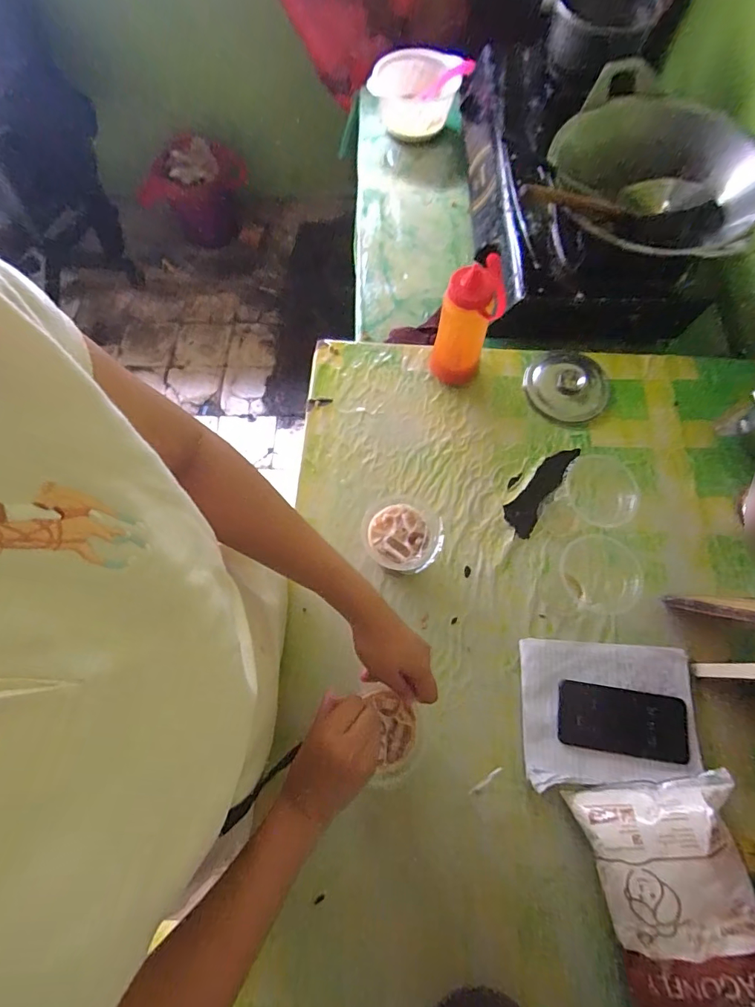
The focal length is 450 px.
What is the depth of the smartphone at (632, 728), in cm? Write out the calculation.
Edges: (557, 711), (688, 733)
True size parallel to the image plane ≈ 16.6 cm
Size in pixels = √((688 - 557)² + (733 - 711)²) = 133 px
Depth = focal length × true size / size in pixels = 450 × 16.6 / 133 = 56.2 cm
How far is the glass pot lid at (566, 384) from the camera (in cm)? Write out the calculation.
Edges: (522, 388), (610, 388)
True size parallel to the image plane ≈ 14.3 cm
Size in pixels = 610 - 522 = 88 px
Depth = focal length × true size / size in pixels = 450 × 14.3 / 88 = 73.1 cm
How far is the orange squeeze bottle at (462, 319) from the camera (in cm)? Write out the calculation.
Edges: (493, 252), (445, 384)
True size parallel to the image plane ≈ 20.3 cm
Size in pixels = √((493 - 445)² + (384 - 252)²) = 140 px
Depth = focal length × true size / size in pixels = 450 × 20.3 / 140 = 65.2 cm
